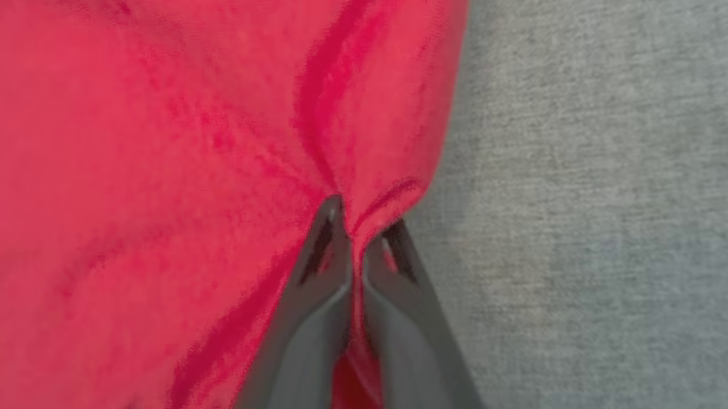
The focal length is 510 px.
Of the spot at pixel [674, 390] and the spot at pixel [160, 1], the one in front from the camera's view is the spot at pixel [674, 390].
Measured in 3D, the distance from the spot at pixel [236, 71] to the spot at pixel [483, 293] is 8.0 centimetres.
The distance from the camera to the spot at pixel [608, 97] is 11.0 centimetres.
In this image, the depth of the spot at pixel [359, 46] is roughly 11.9 centimetres.
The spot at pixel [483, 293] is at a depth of 11.7 centimetres.
